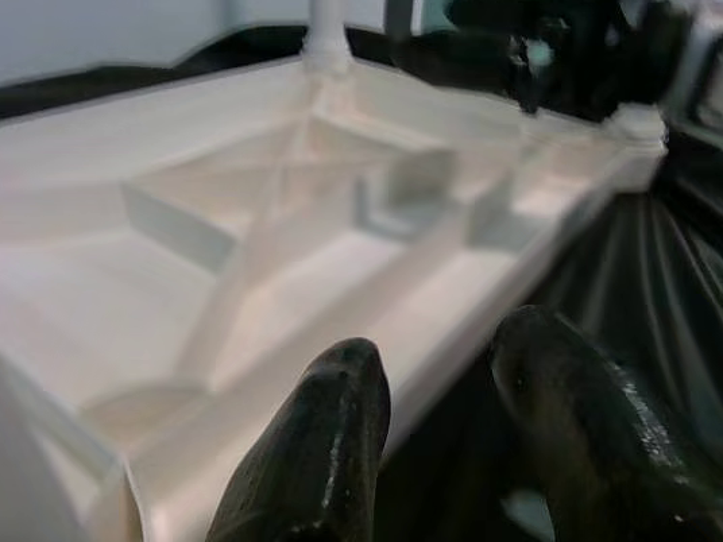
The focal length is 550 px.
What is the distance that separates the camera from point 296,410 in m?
0.072

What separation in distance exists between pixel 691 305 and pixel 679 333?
0.030 m

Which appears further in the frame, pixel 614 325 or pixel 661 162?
pixel 661 162

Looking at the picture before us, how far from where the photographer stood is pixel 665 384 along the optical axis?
0.246 meters

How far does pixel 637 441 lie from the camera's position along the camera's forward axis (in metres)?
0.059

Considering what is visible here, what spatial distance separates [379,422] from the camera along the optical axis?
81 millimetres

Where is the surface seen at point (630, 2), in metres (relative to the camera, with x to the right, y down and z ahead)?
(0.112, -0.112, 0.221)

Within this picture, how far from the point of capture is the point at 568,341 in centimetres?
8.0

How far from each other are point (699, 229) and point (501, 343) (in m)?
0.346

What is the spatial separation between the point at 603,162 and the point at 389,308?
0.779 feet

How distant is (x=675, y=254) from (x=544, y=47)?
0.577ft

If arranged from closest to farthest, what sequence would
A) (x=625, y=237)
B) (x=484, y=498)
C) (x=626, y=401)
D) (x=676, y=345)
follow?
(x=626, y=401) → (x=484, y=498) → (x=676, y=345) → (x=625, y=237)

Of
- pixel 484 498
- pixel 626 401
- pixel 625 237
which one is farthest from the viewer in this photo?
pixel 625 237

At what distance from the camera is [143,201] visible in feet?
0.959

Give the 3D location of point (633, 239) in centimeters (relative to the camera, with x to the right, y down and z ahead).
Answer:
(18.0, -2.1, 34.9)

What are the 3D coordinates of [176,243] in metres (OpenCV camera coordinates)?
(-0.092, -0.014, 0.279)

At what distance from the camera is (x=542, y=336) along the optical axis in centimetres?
8.4

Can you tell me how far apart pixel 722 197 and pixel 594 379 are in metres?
0.411

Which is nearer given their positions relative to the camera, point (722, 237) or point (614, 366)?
point (614, 366)

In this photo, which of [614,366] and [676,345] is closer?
[614,366]

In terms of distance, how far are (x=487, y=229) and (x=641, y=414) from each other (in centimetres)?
23.5

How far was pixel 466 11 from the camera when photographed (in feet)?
0.819

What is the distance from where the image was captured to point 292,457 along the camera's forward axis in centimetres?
6.4
